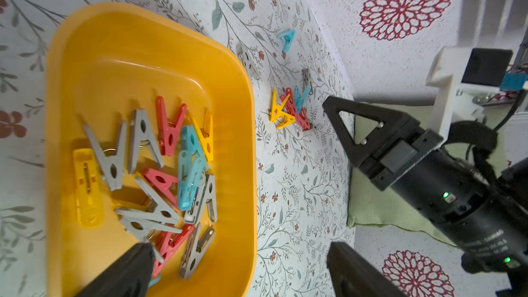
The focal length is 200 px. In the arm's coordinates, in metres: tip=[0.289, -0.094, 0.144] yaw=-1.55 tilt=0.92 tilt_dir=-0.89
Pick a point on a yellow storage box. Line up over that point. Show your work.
Yellow storage box: at (116, 68)
Where the gripper would land: (149, 205)
Offset right in the picture ≈ -0.026 m
Offset up in the picture ≈ 0.116 m
Picture right, in the arm's axes = (cos(yaw), sin(yaw)) = (cos(-1.55), sin(-1.55)) = (0.021, -1.000)
Picture up, in the arm's axes = (-sin(yaw), cos(yaw)) = (1.000, 0.021)
Move = offset right × picture right + offset up × picture up = -0.026 × (0.021, -1.000) + 0.116 × (1.000, 0.021) = (0.115, 0.028) m
New position = tip + move = (0.289, -0.094) + (0.115, 0.028) = (0.404, -0.066) m
Length of the move = √(0.115² + 0.028²) = 0.118 m
Lined up to begin with (within 0.02 m)? 0.118 ≥ 0.02, so no
